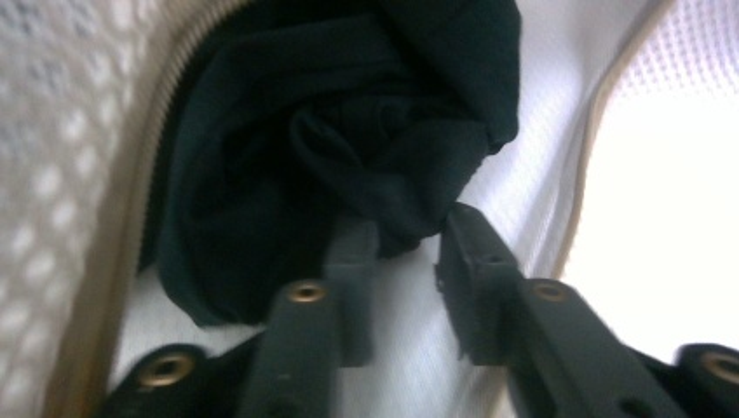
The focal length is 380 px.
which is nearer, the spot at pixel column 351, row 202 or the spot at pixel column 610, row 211 spot at pixel column 351, row 202
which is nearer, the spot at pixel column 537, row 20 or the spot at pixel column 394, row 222 spot at pixel column 394, row 222
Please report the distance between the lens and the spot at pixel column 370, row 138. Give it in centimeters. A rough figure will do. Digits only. 10
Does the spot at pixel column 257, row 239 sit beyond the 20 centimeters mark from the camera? No
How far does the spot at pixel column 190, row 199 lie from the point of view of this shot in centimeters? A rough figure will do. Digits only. 9
